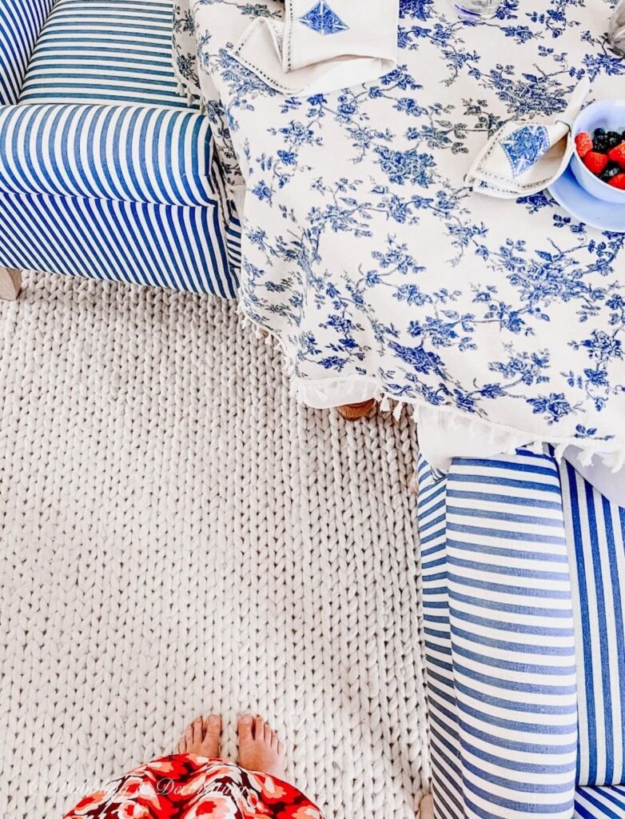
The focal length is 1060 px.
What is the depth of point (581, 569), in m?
1.710
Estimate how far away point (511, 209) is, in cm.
150.8
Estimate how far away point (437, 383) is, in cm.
152.3
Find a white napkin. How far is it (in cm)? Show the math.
Pixel: (527, 153)
Opposite edges: (478, 191), (589, 91)
Span in pixels = √((589 - 478)² + (191 - 91)²) = 149 px
Actual span ≈ 21.0 cm
Depth = focal length × actual span / span in pixels = 1060 × 21.0 / 149 = 149.4 cm
